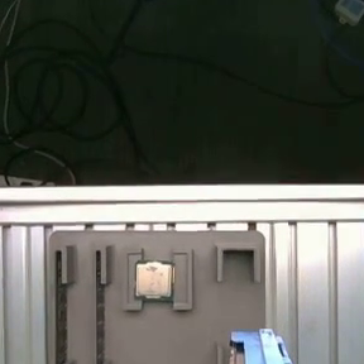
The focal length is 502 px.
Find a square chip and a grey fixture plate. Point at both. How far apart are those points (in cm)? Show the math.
Square chip: at (152, 281), depth: about 46.9 cm
Grey fixture plate: at (157, 336), depth: about 47.9 cm
Difference in the image plane: about 5.4 cm
Depth difference = 47.9 - 46.9 = 1.0 cm
Straight-line distance = sqrt(difference in the image plane^2 + depth difference^2) = sqrt(5.4^2 + 1.0^2) = 5.5 cm
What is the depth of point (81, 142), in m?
1.31
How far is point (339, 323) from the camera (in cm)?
49.7
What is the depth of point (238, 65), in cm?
131.8
